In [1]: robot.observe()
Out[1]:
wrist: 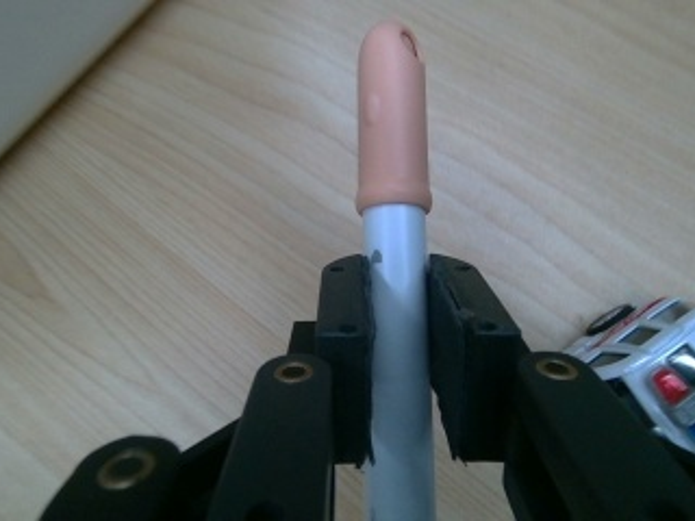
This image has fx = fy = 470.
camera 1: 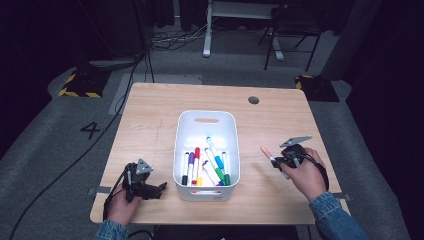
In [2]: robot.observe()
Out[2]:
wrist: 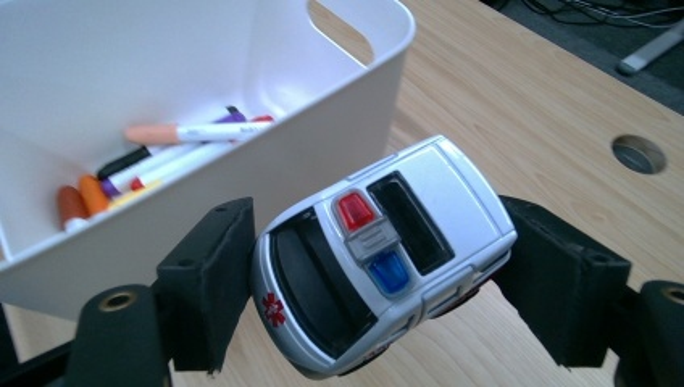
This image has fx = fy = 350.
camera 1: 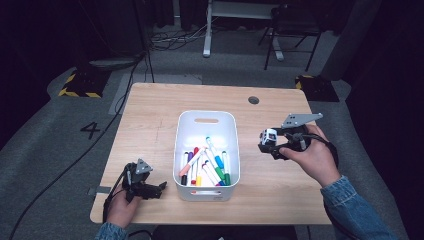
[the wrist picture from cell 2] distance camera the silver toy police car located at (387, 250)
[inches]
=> 3.0 inches.
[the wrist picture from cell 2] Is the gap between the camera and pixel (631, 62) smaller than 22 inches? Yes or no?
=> No.
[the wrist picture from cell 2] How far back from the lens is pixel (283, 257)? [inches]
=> 3.2 inches.
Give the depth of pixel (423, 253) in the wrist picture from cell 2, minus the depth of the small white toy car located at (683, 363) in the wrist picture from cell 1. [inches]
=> -1.6 inches.
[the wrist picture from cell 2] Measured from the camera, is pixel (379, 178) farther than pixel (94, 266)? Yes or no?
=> No.
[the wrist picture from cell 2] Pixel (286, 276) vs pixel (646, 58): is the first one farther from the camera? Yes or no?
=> No.
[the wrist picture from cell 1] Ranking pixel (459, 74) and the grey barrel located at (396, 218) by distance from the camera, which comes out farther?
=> Pixel (459, 74).
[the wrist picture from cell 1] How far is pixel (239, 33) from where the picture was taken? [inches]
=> 7.5 inches.
